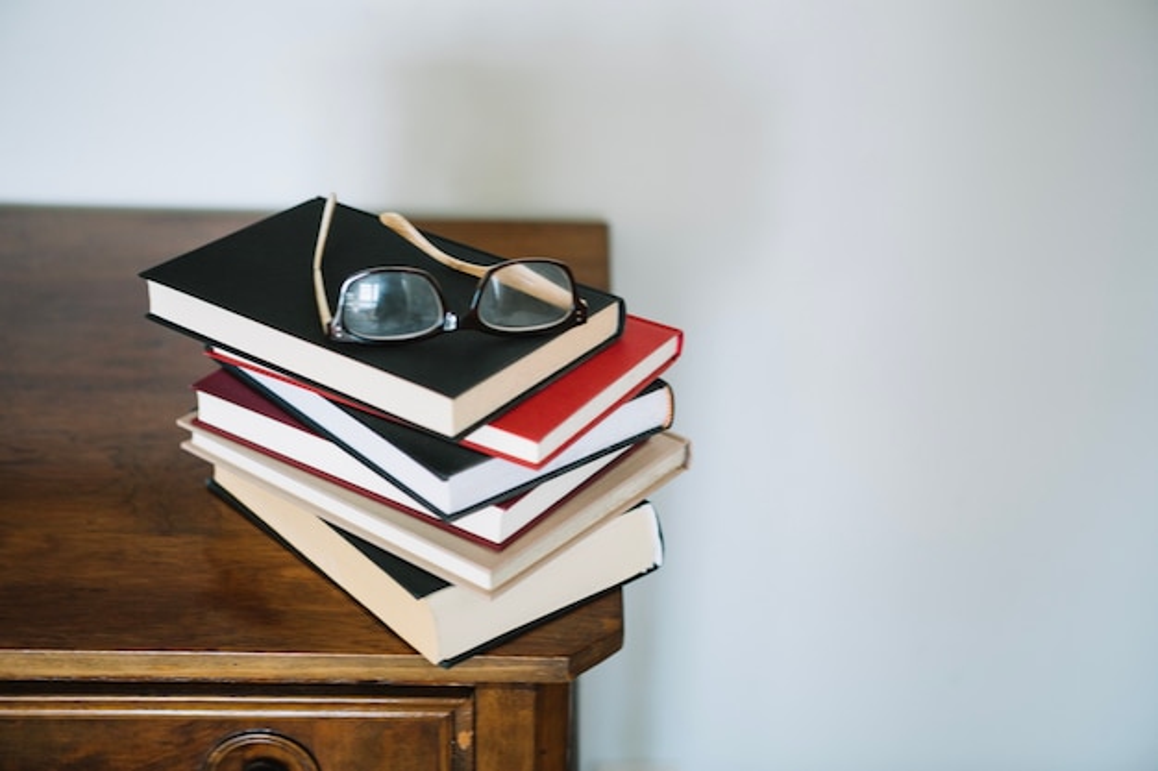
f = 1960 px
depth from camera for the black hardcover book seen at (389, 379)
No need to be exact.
89 cm from the camera.

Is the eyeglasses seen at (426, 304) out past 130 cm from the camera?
No

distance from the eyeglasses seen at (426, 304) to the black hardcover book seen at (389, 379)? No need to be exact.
roughly 5 cm

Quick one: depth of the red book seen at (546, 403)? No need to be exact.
Somewhere near 91 cm.

